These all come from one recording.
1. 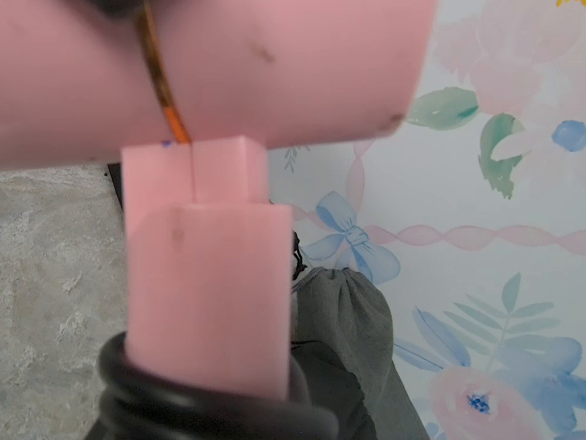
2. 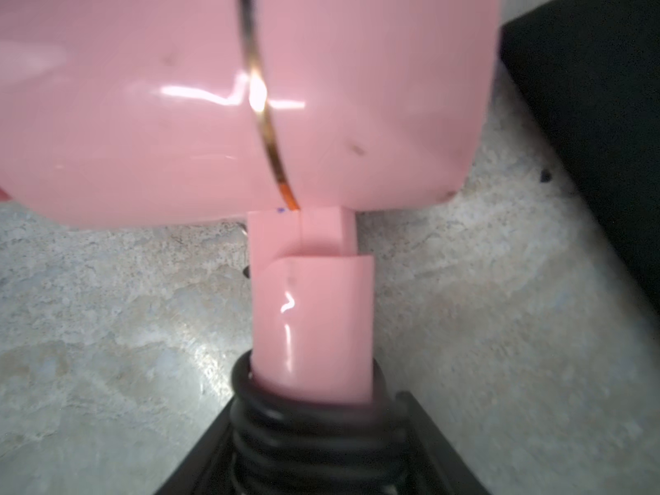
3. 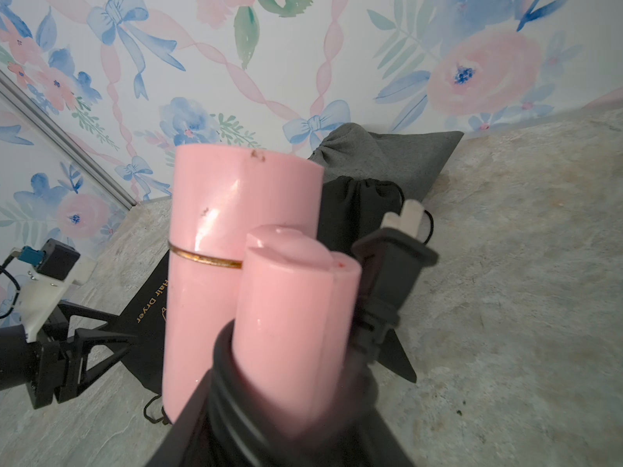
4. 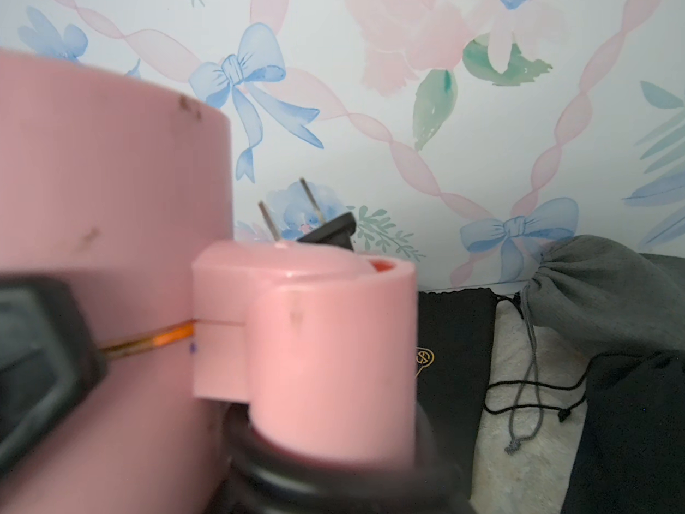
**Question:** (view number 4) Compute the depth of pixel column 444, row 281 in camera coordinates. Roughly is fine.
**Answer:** 0.54 m

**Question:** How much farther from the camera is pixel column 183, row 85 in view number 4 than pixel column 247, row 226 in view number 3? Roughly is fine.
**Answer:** 0.40 m

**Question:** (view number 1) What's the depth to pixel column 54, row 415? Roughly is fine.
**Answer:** 0.30 m

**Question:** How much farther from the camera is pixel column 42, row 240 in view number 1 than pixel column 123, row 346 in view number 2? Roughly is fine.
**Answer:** 0.26 m

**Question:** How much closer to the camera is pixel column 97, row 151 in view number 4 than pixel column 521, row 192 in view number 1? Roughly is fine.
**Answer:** 0.41 m

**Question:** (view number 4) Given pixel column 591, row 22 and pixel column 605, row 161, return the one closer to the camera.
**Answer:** Pixel column 591, row 22

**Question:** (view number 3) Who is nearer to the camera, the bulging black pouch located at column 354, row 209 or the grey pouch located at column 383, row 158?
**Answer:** The bulging black pouch

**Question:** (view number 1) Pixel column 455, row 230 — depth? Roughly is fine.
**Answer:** 0.51 m

